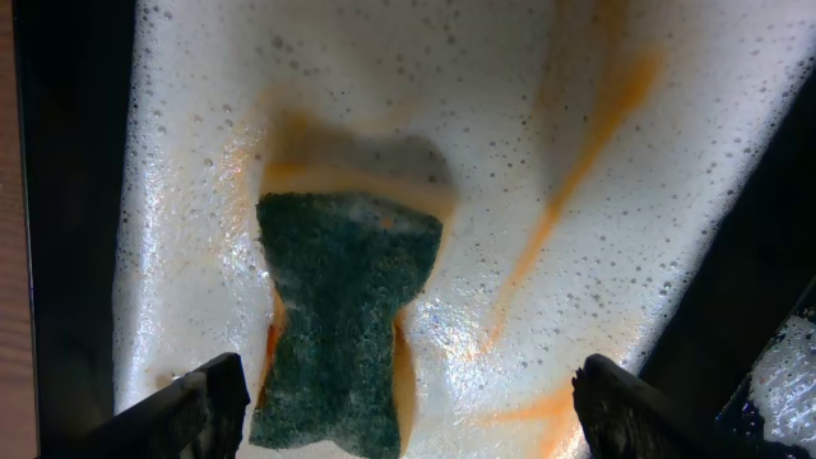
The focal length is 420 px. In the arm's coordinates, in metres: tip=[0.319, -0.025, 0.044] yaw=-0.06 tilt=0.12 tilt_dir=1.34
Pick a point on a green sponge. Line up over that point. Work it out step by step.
Green sponge: at (349, 242)
Where the gripper would land: (406, 322)
Gap right in the image ≈ -0.015 m
Gap up in the image ≈ 0.023 m
Image right, in the arm's axes = (cos(yaw), sin(yaw)) = (cos(-0.06), sin(-0.06)) = (0.998, -0.060)
Image up, in the arm's axes = (-sin(yaw), cos(yaw)) = (0.060, 0.998)
Move = gap right × image right + gap up × image up = -0.015 × (0.998, -0.060) + 0.023 × (0.060, 0.998) = (-0.014, 0.024) m
Goal = tip + move = (0.319, -0.025) + (-0.014, 0.024) = (0.305, -0.001) m
Distance to move = √((-0.014)² + 0.024²) = 0.028 m
Lined up to begin with (within 0.02 m)? 0.028 ≥ 0.02, so no
